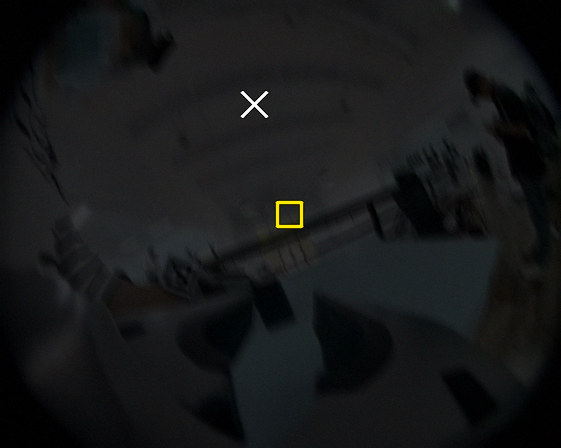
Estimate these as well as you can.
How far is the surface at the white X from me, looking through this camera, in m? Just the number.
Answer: 2.25
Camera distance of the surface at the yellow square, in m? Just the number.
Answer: 6.98
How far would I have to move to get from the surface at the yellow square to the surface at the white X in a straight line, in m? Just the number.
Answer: 5.26
